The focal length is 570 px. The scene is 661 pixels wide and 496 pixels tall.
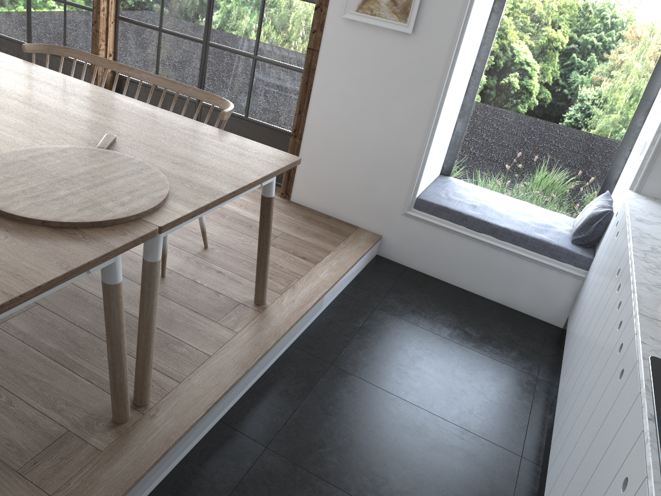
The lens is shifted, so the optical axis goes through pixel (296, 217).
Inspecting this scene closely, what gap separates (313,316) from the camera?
291cm

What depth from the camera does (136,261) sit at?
288 cm

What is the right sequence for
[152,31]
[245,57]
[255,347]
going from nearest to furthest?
[255,347]
[245,57]
[152,31]

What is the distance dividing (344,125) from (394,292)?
1.07m

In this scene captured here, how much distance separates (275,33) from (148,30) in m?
1.07

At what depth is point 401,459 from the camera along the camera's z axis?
222 cm

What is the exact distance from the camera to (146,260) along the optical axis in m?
1.84

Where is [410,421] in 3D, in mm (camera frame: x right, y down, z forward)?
(482, 862, 2413)

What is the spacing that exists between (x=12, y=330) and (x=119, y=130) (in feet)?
2.96

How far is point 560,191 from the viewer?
3658 mm

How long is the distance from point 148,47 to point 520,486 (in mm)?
3657

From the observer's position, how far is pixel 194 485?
1.95 metres

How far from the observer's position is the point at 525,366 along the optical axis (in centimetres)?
291

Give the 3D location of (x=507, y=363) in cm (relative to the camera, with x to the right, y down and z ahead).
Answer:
(107, 74, 291)

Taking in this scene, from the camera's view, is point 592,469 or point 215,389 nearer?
point 592,469

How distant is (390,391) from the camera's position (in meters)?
2.56

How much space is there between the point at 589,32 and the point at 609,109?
18.3 inches

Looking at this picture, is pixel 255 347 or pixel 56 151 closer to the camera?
pixel 56 151

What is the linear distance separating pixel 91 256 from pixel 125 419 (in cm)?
76

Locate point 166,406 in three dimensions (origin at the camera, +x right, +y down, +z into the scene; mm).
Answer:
(-472, 682, 2058)

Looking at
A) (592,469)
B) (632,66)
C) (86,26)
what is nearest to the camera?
(592,469)

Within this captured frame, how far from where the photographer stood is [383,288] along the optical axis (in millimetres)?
3357

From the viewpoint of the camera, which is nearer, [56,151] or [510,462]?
[56,151]
